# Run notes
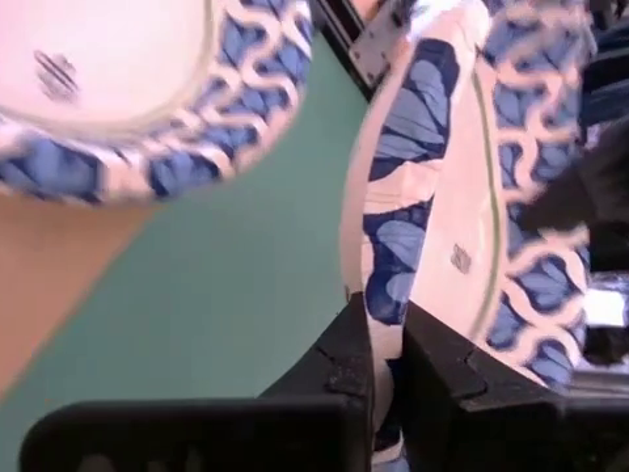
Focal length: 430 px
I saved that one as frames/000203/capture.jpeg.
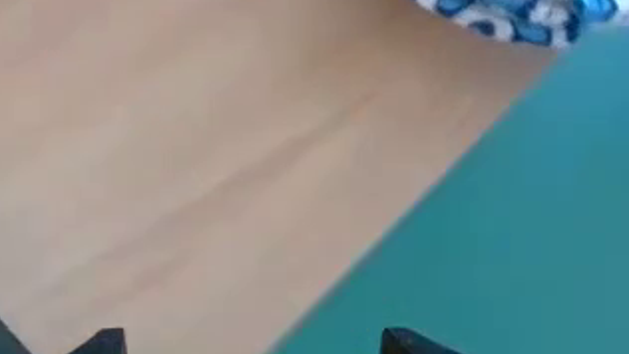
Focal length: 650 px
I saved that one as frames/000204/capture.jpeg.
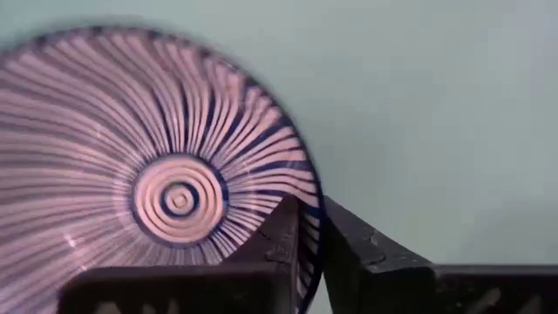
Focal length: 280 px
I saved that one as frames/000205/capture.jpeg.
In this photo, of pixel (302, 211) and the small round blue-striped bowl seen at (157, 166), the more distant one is the small round blue-striped bowl seen at (157, 166).
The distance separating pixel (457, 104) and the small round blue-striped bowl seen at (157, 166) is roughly 0.166 meters.
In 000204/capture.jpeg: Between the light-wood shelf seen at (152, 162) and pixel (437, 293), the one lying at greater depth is pixel (437, 293).
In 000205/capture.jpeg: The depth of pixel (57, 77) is 0.114 meters.
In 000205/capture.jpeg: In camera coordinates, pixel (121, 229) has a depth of 0.131 meters.
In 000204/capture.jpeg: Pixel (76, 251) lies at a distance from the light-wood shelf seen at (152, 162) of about 0.050 meters.
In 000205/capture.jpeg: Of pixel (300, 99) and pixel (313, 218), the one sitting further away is pixel (300, 99).
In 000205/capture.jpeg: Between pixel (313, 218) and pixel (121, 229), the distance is 0.093 meters.
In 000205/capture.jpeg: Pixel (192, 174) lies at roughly 0.134 meters from the camera.
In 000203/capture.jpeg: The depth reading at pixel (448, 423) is 0.059 meters.
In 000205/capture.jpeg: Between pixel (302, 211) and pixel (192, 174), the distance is 0.061 meters.
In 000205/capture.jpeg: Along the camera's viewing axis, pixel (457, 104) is 0.161 meters out.
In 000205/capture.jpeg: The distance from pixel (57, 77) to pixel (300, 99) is 0.107 meters.
